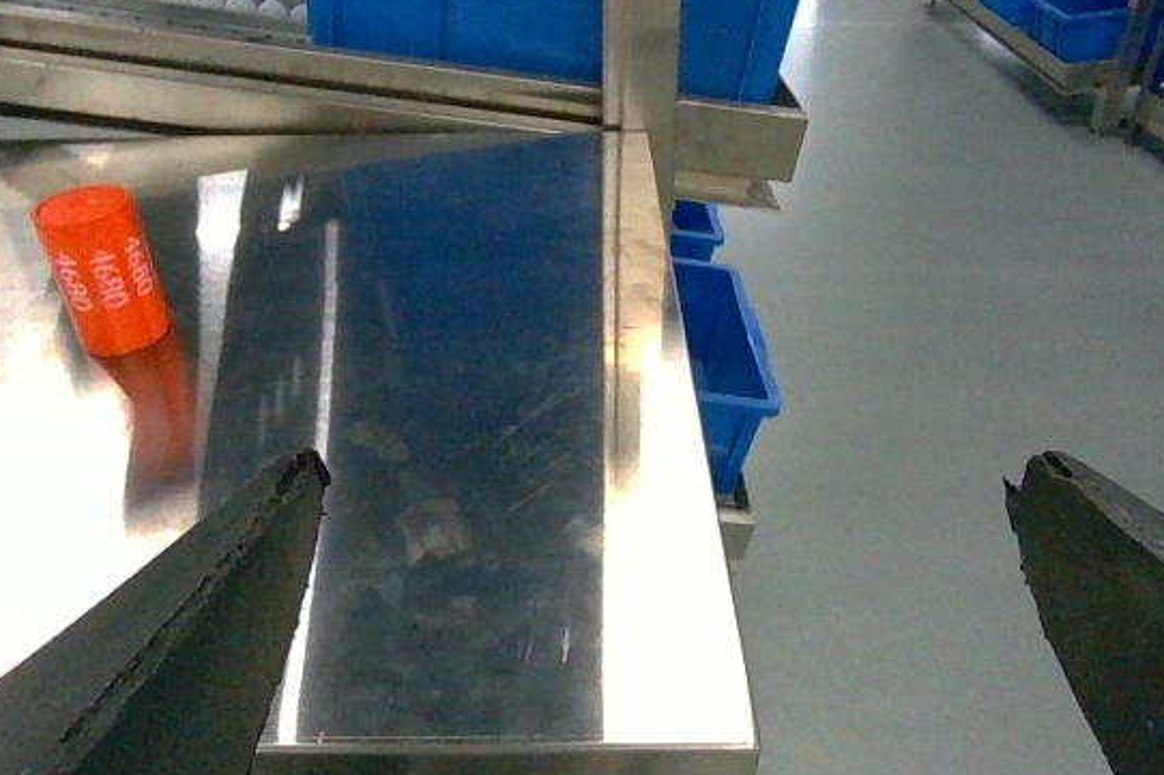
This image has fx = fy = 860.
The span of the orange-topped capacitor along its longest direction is 9.0 centimeters.
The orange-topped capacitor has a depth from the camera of 43.2 centimeters.
